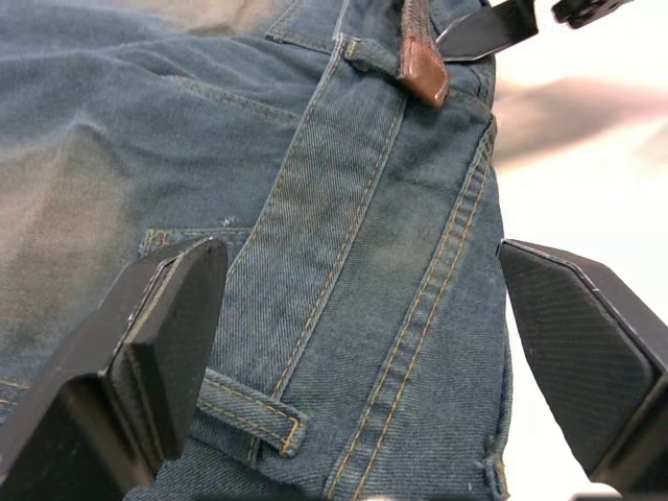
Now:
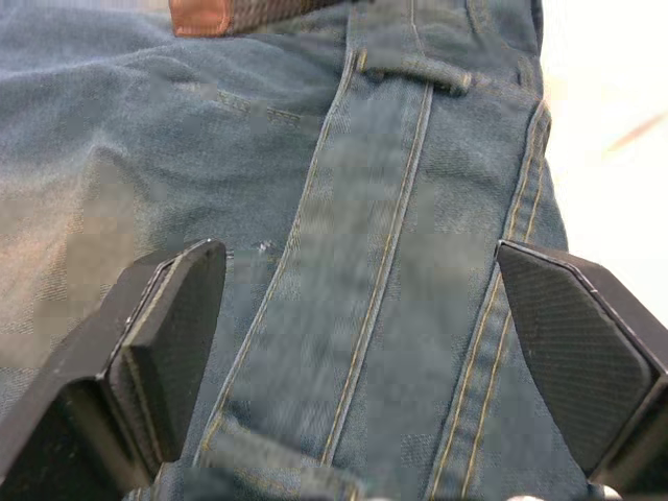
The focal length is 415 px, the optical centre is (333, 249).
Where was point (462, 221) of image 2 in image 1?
[418, 219]
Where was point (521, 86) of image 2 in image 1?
[479, 98]
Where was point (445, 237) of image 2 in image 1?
[400, 232]
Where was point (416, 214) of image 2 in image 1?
[376, 209]
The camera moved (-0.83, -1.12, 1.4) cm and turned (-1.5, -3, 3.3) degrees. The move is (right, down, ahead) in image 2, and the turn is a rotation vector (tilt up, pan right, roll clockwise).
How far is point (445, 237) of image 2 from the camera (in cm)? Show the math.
In image 1: (400, 232)
Lens distortion: small
Corrected for the turn = (400, 232) rotated by (1.5, 3, -3.3) degrees = (421, 216)
Disparity in x = 421 − 445 = -24 px
Pixels from centre = 421 − 333 = 88 px
Depth = (focal length × move right − pixels from centre × move ahead) / disparity = (415 × (-0.83) − 88 × 1.4) / (-24) = (-344.45 − 123.2) / (-24) = -467.65 / (-24) = 19.5 cm
